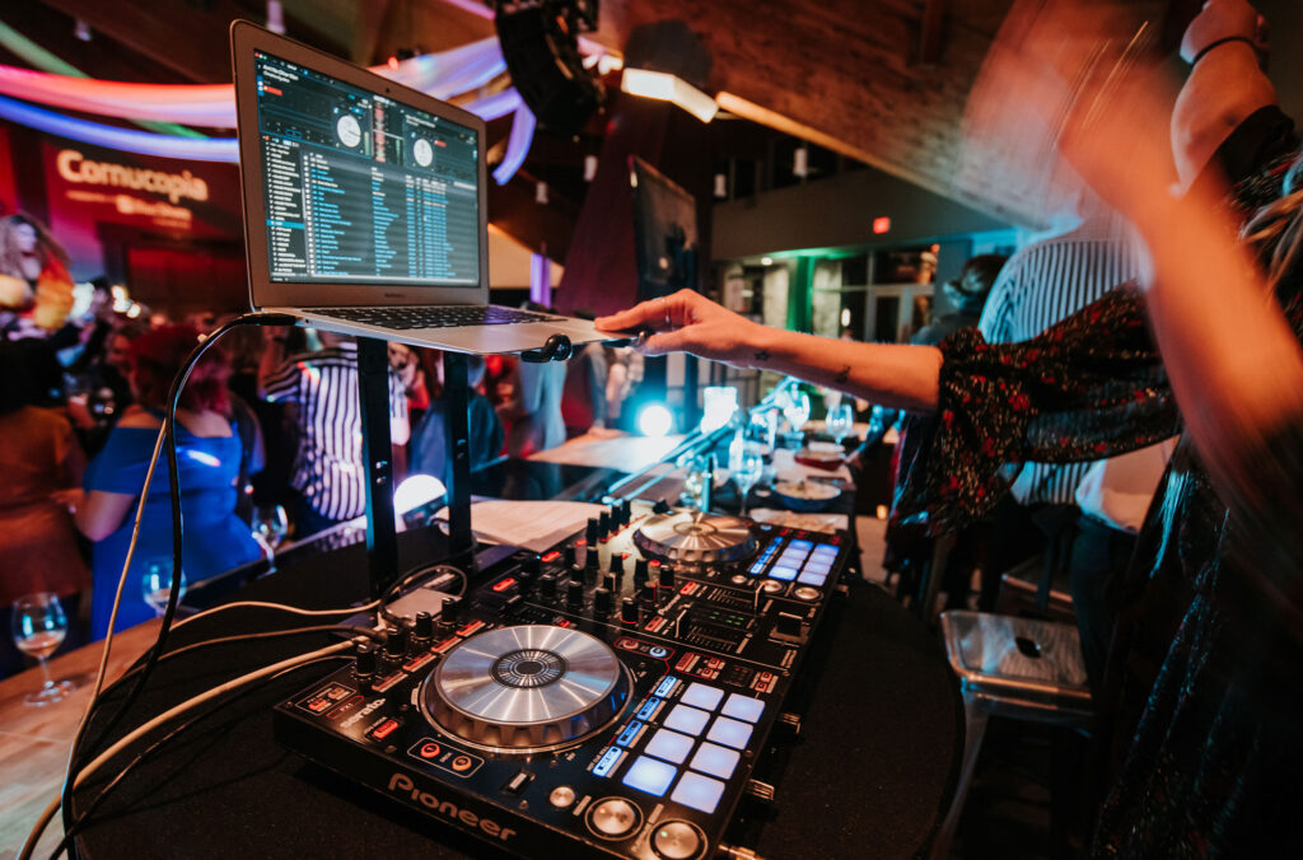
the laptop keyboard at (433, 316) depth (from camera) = 27.2in
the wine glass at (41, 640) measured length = 6.6in
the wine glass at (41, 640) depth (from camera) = 45.9in
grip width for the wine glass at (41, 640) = 3.2in
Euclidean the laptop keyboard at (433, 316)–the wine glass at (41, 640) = 38.2in
